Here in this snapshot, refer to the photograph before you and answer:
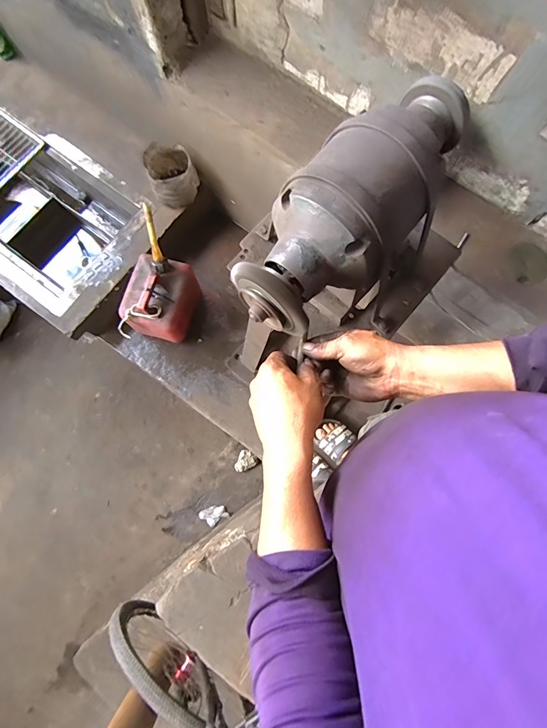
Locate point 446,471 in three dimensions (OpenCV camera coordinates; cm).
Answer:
(11.3, 7.0, 24.4)

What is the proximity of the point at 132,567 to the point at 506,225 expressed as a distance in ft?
7.189

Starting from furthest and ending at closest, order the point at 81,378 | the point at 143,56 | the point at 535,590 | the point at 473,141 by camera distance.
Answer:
the point at 81,378, the point at 143,56, the point at 473,141, the point at 535,590

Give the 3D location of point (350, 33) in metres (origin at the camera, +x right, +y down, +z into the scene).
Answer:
(0.169, -0.723, 0.821)

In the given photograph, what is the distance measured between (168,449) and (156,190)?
1.366 metres

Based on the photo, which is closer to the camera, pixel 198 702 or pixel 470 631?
pixel 470 631

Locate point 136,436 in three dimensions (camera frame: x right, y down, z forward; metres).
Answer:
(-0.771, 0.407, 2.109)

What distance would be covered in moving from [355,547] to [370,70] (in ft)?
3.310

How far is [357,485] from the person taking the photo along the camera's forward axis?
31.8 centimetres

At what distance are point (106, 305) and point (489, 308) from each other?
1.202m

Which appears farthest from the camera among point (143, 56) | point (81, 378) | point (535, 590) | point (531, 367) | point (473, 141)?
point (81, 378)

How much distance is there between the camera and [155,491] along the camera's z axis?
2.038 m

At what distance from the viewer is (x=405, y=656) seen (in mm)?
190

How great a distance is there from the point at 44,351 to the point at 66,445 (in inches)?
22.68

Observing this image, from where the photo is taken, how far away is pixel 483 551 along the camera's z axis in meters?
0.191

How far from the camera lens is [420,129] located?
443mm

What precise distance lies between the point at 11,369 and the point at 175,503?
1301 mm

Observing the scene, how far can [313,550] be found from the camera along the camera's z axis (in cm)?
31.7

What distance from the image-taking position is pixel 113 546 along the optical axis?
1993mm

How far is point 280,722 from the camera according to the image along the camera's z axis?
0.257m

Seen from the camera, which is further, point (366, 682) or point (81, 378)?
point (81, 378)

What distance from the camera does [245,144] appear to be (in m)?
1.064
